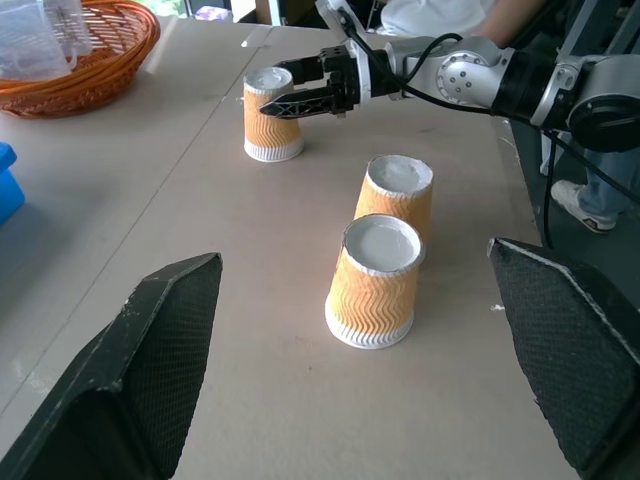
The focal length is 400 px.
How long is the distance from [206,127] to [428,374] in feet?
1.279

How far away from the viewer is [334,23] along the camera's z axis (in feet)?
1.222

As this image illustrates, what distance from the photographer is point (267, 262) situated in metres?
0.354

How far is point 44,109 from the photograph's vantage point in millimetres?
487

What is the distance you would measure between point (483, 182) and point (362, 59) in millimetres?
186

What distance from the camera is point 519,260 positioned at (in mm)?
88

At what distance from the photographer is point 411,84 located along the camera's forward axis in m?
0.387

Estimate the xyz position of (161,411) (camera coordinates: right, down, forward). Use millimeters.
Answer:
(-27, 29, 66)

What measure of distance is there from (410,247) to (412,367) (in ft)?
0.300

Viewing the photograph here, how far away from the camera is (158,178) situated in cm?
43.0

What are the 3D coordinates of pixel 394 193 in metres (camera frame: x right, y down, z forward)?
(0.055, -0.037, 0.296)

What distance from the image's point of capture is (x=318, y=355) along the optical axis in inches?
11.50

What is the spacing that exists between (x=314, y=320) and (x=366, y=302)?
0.197 feet

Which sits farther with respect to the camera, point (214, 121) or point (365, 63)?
point (214, 121)

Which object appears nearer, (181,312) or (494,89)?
(181,312)

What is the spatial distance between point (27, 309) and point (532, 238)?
1.474ft

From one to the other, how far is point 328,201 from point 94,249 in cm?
22.8

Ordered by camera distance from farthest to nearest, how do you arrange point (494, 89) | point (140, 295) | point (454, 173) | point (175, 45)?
point (175, 45), point (454, 173), point (494, 89), point (140, 295)

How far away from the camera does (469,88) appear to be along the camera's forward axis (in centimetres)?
36.8

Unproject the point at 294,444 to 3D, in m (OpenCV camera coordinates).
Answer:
(-0.017, 0.130, 0.251)

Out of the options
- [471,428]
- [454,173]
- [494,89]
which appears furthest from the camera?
[454,173]

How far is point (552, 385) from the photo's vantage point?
76mm

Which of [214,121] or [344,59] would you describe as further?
[214,121]
